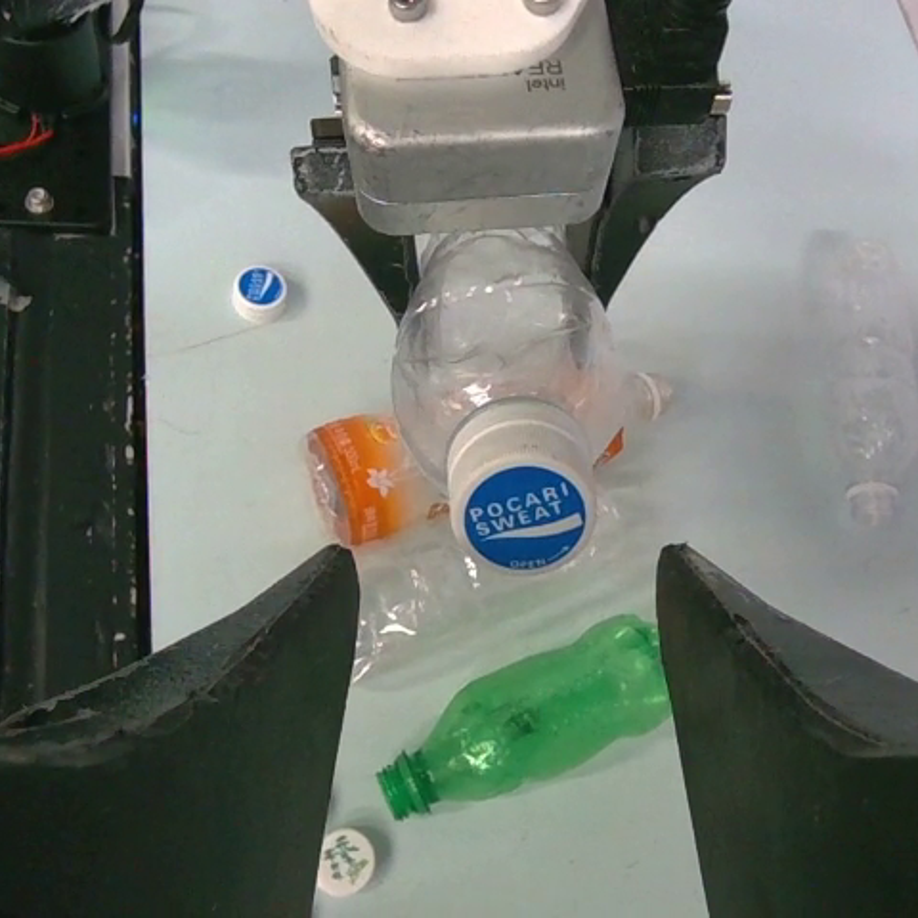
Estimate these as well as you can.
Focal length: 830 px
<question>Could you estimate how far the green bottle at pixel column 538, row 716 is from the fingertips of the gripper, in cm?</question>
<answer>approximately 27.5 centimetres</answer>
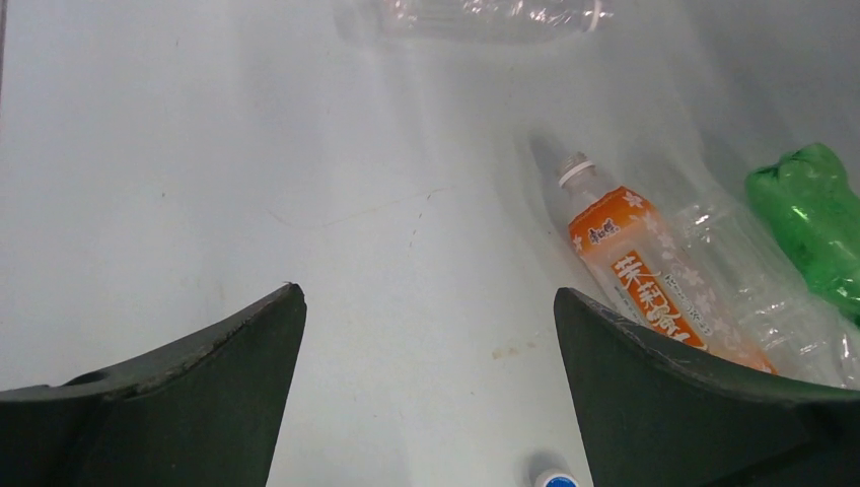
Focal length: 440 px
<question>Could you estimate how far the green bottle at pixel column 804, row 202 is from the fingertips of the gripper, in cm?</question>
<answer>approximately 33.2 centimetres</answer>
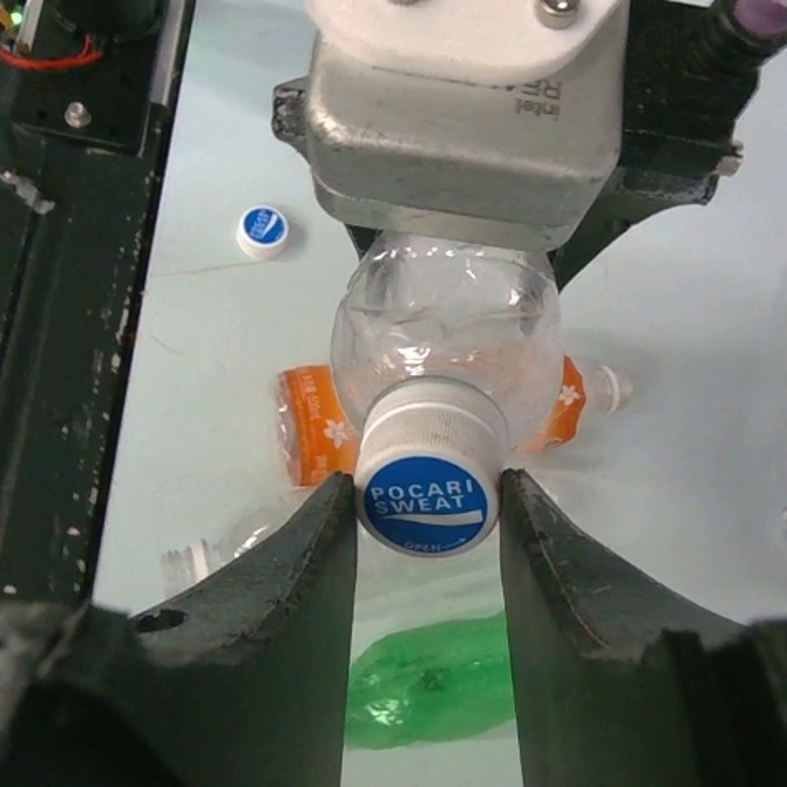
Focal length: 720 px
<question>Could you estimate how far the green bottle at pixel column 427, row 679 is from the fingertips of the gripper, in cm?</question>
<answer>approximately 24.9 centimetres</answer>
